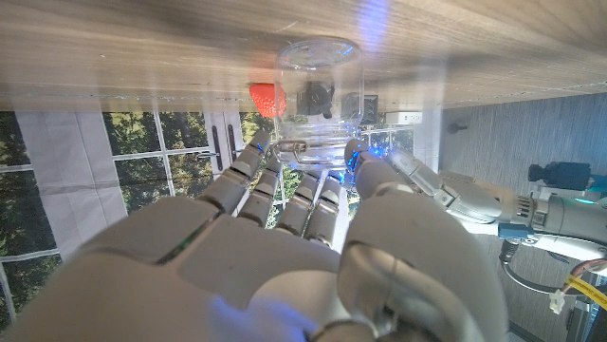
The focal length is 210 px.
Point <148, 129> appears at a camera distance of 57.2 cm.
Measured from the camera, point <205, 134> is 62.6 cm away.
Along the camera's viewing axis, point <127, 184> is 56.8 cm out.
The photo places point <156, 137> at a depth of 58.1 cm.
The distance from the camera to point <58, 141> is 50.8 cm.
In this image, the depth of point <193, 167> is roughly 62.3 cm.
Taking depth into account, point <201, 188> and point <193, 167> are 6.2 cm apart.
